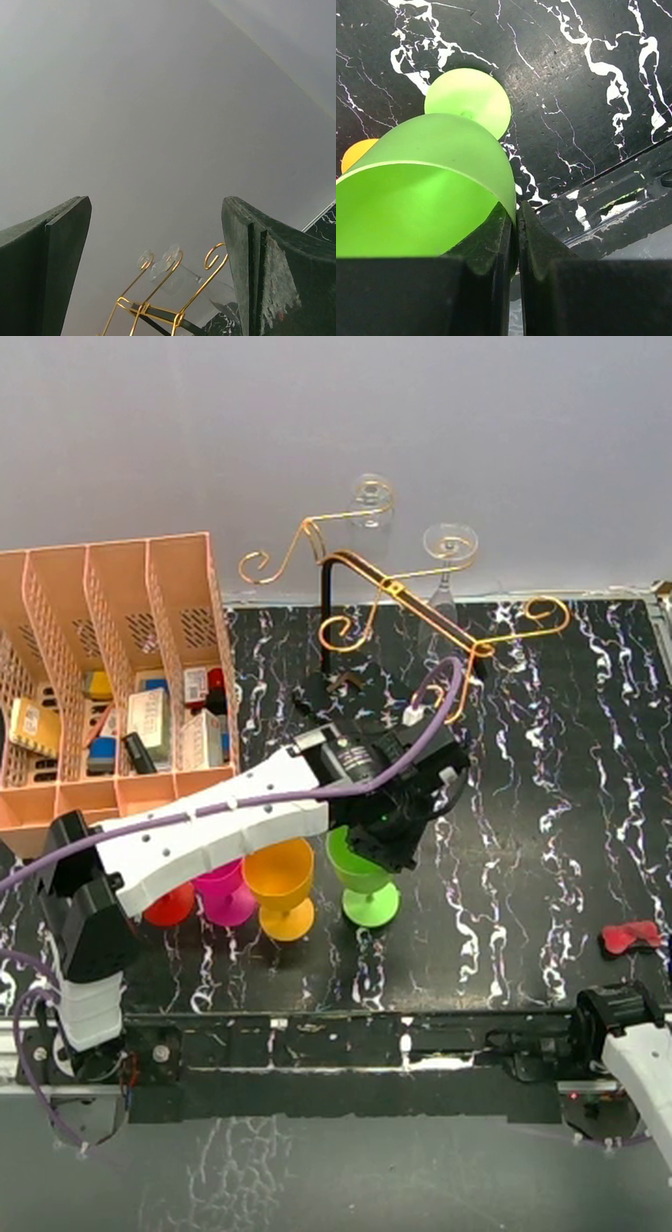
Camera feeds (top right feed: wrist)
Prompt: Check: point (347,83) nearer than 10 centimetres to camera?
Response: No

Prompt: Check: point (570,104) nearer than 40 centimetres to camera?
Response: Yes

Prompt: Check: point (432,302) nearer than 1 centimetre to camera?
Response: No

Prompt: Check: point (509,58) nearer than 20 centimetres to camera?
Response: No

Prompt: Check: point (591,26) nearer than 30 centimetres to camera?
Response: Yes

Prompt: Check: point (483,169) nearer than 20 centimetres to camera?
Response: Yes

